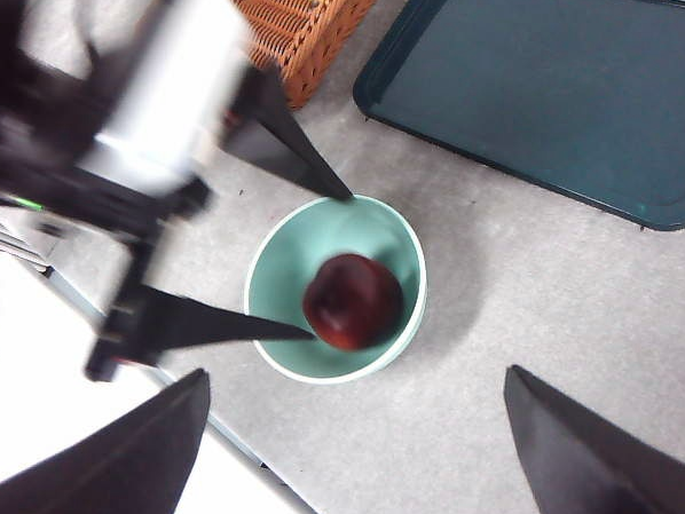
Operator: I want to know how far the bowl at pixel (283, 247) is from pixel (377, 287). Say it as you would aloud.
Robot: eight centimetres
Operator: Distance of pixel (6, 160) relative to pixel (229, 482)? Say it as you would aloud.
Robot: twenty-five centimetres
Operator: please estimate depth for pixel (152, 384)
Say it as you would aloud.
Robot: forty-one centimetres
Operator: Where in the image can you see a plum?
Robot: (353, 301)
